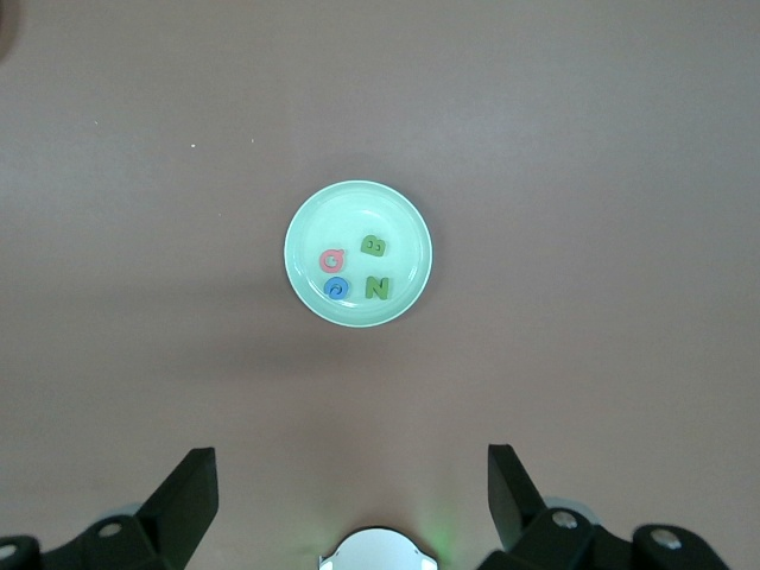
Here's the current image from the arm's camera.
The span of the green plate from edge to edge is 0.197 m.
